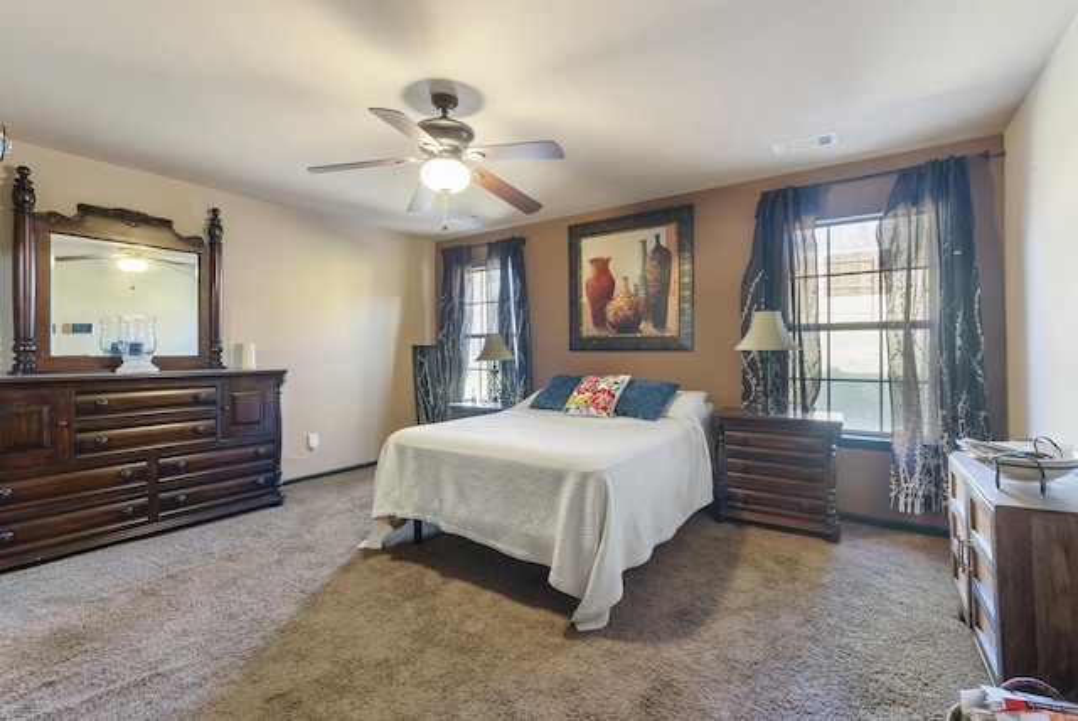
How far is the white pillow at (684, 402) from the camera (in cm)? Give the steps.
Endpoints: (669, 404), (710, 404)
Actual span ≈ 28.7 cm
Span in pixels = 710 - 669 = 41 px
Focal length ≈ 480 px
Distance = focal length × actual span / span in pixels = 480 × 28.7 / 41 = 336.0 cm
